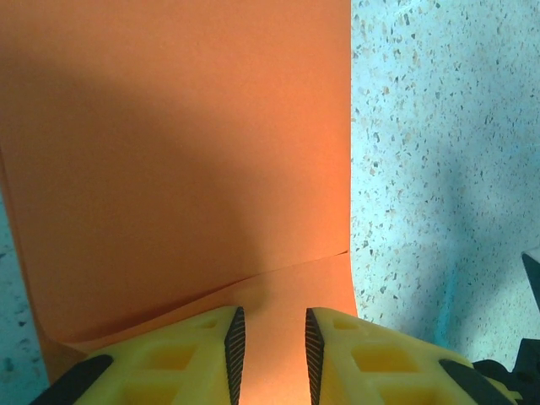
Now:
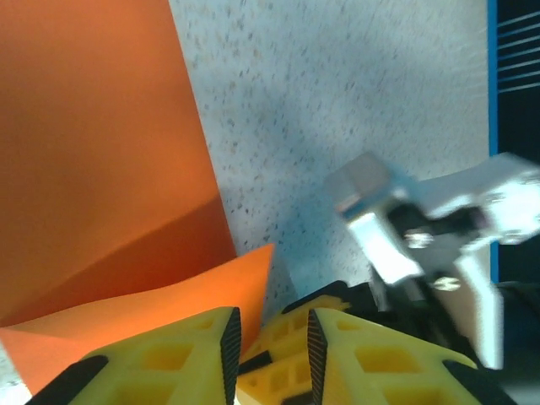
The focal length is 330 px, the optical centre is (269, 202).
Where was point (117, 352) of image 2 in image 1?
on the gripper
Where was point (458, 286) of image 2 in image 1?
out of view
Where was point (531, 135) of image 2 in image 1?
out of view
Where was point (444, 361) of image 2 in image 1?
on the gripper
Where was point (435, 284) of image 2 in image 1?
out of view
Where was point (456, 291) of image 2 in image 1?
out of view
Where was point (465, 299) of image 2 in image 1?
out of view
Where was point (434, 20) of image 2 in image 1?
out of view
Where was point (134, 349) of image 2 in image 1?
on the gripper
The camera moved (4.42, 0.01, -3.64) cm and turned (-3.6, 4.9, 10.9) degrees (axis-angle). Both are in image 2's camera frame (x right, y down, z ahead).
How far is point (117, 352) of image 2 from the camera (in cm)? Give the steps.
Same point in image 1: it moves with the camera, so can't triangulate
Depth by eye: about 6.4 cm
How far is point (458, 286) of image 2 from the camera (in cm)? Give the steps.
Same point in image 1: out of view, so can't triangulate
Depth by eye: about 11.0 cm
